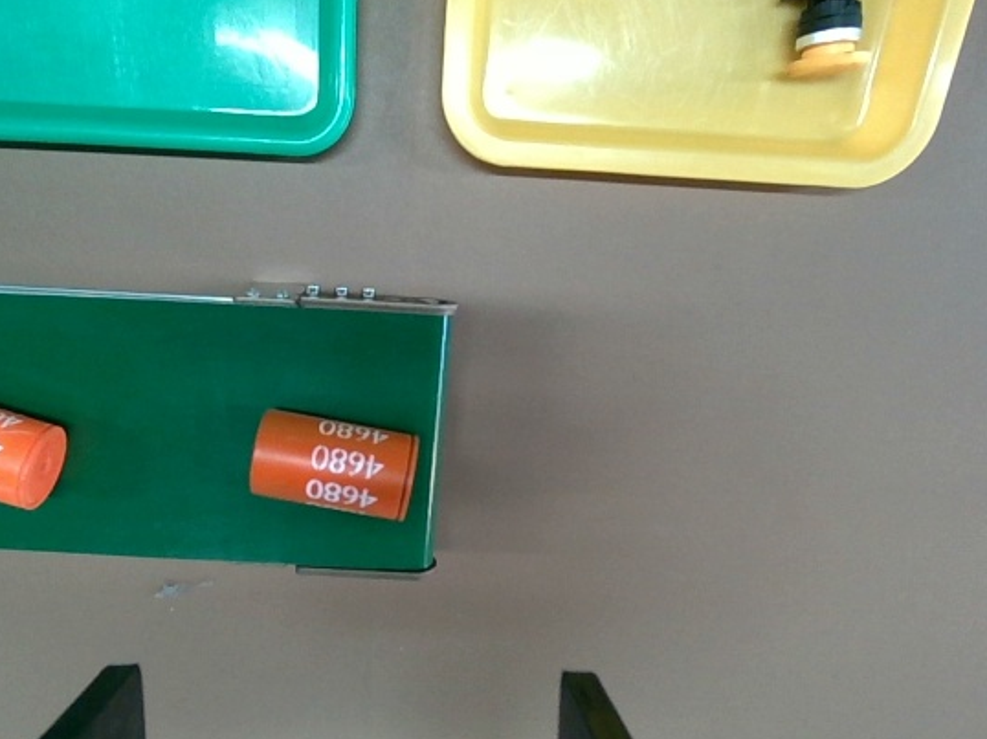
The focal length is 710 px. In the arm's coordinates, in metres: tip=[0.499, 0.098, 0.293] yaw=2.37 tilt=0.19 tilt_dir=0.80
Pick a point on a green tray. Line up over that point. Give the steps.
Green tray: at (162, 386)
Where the gripper would land: (380, 412)
Gap right in the picture ≈ -0.116 m
Gap up in the picture ≈ 0.016 m
Picture right, in the arm's axes = (cos(yaw), sin(yaw)) = (cos(2.37), sin(2.37)) = (-0.717, 0.697)
Picture up, in the arm's axes = (-sin(yaw), cos(yaw)) = (-0.697, -0.717)
Move = gap right · picture right + gap up · picture up = -0.116 · (-0.717, 0.697) + 0.016 · (-0.697, -0.717) = (0.072, -0.092) m
Target = tip + move = (0.499, 0.098) + (0.072, -0.092) = (0.571, 0.006) m
Length of the move = √(0.072² + (-0.092)²) = 0.117 m
Lined up before moving (within 0.02 m)? 0.117 ≥ 0.02, so no
